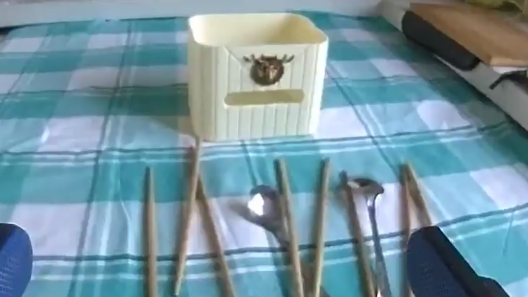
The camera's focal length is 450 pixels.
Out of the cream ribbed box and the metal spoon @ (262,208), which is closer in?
The metal spoon
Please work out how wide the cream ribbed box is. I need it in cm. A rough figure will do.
16cm
